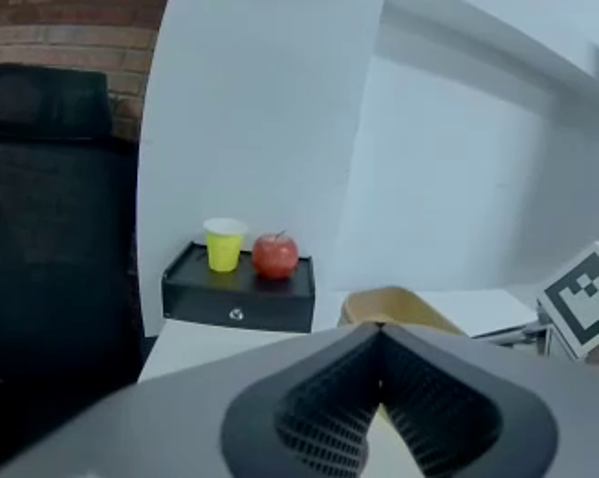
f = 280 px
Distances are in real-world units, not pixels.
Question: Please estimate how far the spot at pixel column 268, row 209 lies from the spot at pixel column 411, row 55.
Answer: about 22 in

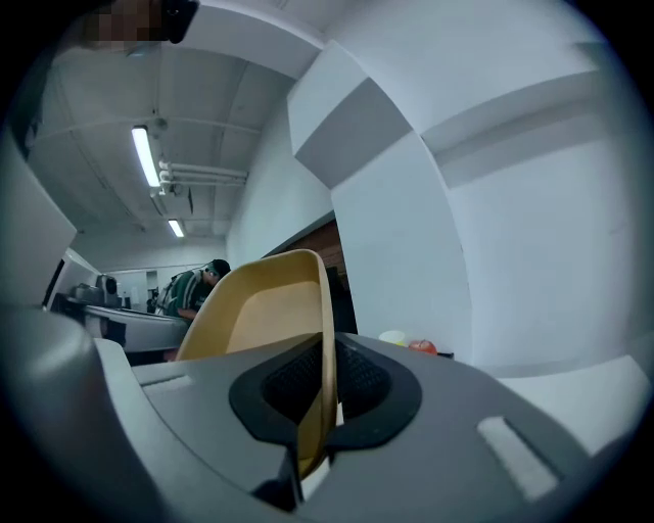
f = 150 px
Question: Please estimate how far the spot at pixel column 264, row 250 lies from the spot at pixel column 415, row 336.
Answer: about 61 in

